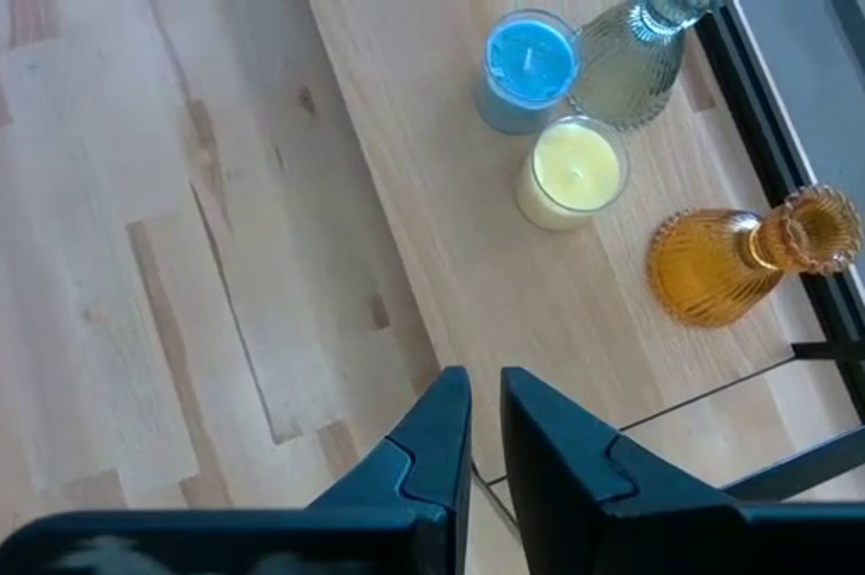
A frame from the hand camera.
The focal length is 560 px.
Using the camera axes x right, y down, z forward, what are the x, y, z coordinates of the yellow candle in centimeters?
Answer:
(6.7, -6.8, 28.0)
